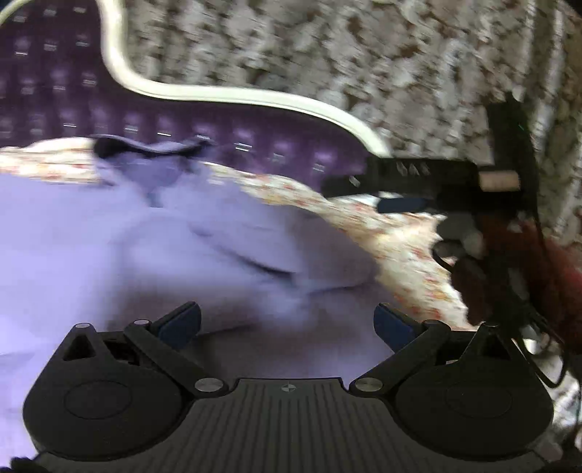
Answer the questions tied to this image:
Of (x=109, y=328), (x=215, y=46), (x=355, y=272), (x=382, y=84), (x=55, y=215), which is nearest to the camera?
(x=109, y=328)

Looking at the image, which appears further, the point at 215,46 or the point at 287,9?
the point at 215,46

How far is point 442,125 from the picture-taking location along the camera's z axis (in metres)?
0.57

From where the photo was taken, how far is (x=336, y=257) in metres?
0.30

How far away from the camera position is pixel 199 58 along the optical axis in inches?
20.42

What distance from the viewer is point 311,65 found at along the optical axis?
544 millimetres

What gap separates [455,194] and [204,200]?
277 millimetres

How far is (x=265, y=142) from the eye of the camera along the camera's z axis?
0.58 metres

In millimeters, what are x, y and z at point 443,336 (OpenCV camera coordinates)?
(56, 33, 81)

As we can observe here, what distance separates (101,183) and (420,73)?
0.69 metres

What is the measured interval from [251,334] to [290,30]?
0.63 m

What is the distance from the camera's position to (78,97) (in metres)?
0.46

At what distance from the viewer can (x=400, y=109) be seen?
0.58 m

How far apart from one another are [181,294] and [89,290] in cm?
7.3

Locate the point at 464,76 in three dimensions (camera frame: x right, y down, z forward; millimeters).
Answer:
(456, -427, 485)

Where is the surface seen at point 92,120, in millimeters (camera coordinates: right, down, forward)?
(-487, -307, 496)

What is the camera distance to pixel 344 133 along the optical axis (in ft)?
1.99

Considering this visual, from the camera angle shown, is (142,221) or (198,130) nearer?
(142,221)

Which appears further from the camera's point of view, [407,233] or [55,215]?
[407,233]

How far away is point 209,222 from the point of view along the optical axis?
0.30 metres

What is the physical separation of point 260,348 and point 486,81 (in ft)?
2.63

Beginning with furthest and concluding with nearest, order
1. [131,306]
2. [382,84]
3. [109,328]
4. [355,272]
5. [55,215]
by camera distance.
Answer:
[382,84]
[355,272]
[55,215]
[131,306]
[109,328]

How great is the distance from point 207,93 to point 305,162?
29.0cm
